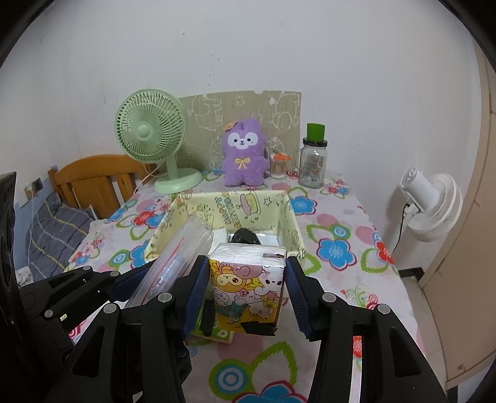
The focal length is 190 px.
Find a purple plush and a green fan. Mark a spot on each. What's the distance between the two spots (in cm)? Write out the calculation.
Purple plush: pixel (245, 164), depth ~ 54.0 cm
Green fan: pixel (150, 119), depth ~ 39.9 cm
Difference across the image ~ 25.8 cm
Depth difference = 54.0 - 39.9 = 14.1 cm
Distance = sqrt(difference across the image**2 + depth difference**2) = sqrt(25.8**2 + 14.1**2) = 29.4 cm
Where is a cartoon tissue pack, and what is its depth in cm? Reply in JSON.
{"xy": [247, 274], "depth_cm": 11.6}
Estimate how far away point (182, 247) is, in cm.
13.0
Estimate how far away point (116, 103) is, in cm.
56.3
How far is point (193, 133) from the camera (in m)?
0.635
